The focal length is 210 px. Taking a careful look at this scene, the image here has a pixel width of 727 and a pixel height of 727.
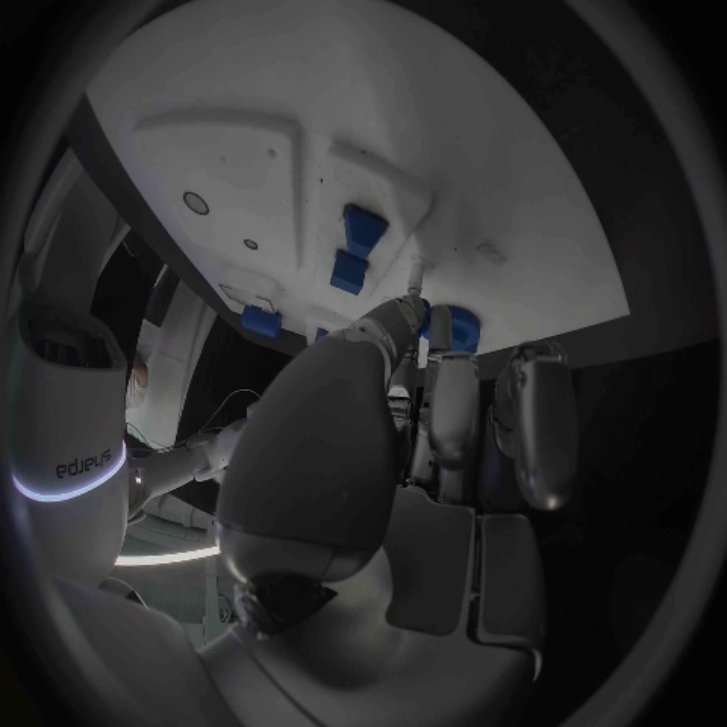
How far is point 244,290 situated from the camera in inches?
7.59

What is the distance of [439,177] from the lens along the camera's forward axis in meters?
0.072

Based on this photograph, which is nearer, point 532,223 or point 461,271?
point 532,223

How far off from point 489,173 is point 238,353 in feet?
5.725

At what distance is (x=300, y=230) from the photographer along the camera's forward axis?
0.404 feet

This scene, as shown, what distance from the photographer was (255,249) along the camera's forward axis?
140 millimetres

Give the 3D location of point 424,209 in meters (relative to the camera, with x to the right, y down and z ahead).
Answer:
(0.027, -0.057, 0.081)

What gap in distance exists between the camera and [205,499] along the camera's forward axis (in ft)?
3.757

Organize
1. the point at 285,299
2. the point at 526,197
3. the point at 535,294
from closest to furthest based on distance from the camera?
1. the point at 526,197
2. the point at 535,294
3. the point at 285,299

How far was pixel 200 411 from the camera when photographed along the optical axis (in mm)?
1343

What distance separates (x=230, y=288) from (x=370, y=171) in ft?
0.629

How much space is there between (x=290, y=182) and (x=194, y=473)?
2.252ft

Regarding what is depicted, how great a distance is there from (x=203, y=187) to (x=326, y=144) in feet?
0.271

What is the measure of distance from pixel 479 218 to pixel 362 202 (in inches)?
2.29

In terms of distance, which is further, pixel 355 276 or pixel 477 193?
pixel 355 276

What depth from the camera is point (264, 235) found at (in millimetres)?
123

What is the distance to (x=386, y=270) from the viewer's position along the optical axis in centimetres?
13.2

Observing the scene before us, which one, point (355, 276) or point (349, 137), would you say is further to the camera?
point (355, 276)

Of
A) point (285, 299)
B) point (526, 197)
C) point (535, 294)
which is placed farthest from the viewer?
point (285, 299)

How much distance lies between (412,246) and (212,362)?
6.121 ft

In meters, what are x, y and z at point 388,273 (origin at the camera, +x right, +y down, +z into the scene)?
(0.017, -0.055, 0.147)

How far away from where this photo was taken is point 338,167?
72mm

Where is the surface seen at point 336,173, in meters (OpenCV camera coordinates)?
(-0.013, -0.068, 0.075)
